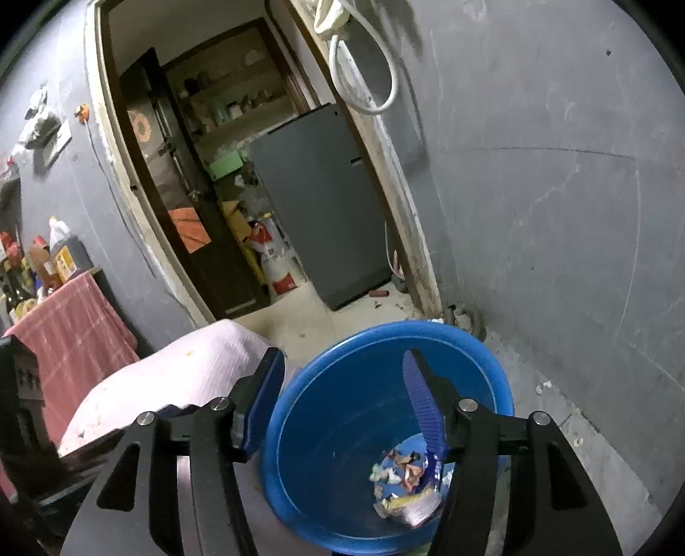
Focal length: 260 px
the spot at (117, 347) depth (from camera) (meters): 0.5
depth to the spot at (437, 241) (meters): 0.8
the spot at (232, 279) depth estimate (meters): 1.5
z offset the spot at (266, 261) from the spot at (399, 374) (meters): 1.3
